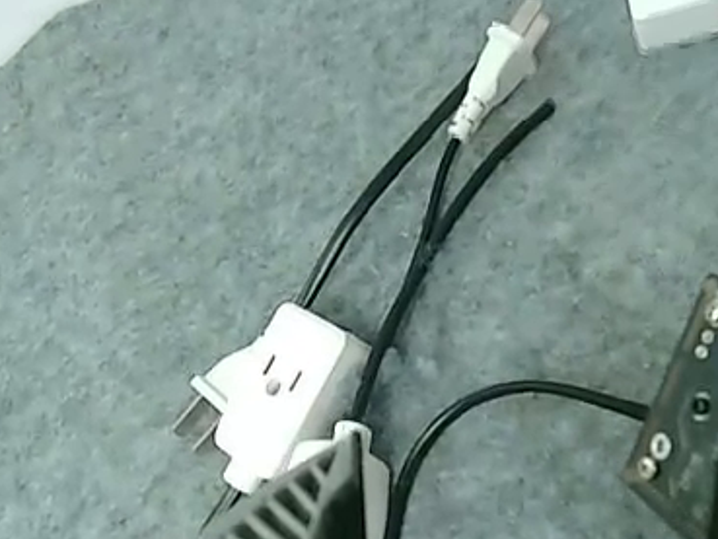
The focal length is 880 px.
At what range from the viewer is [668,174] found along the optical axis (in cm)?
25.8

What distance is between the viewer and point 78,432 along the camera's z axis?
0.323 m

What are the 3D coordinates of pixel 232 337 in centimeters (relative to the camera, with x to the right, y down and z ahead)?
(-4.3, 2.4, 30.9)

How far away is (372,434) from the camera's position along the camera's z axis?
26.5 centimetres

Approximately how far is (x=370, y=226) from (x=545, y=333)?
0.258 ft

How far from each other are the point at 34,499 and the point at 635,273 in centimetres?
22.0

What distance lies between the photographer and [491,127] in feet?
0.974

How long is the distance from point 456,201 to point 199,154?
4.84 inches

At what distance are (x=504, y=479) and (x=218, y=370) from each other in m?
0.105

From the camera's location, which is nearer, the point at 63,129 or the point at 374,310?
the point at 374,310

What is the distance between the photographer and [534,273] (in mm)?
264

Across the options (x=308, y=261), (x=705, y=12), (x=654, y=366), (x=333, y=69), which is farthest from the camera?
(x=333, y=69)

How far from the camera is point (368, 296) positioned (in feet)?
0.951

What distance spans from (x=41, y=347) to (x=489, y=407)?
7.41 inches

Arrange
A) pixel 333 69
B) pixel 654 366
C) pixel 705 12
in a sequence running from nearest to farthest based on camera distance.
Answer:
pixel 654 366
pixel 705 12
pixel 333 69

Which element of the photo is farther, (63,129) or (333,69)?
(63,129)

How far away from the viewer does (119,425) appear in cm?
31.5

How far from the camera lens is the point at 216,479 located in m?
0.285

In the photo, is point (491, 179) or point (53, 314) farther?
point (53, 314)

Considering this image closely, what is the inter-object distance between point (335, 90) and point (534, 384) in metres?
0.151

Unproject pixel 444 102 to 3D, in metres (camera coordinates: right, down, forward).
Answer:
(0.029, -0.057, 0.299)

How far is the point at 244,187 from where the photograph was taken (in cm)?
34.0

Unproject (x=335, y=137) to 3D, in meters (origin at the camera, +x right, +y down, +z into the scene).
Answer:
(-0.008, -0.049, 0.330)
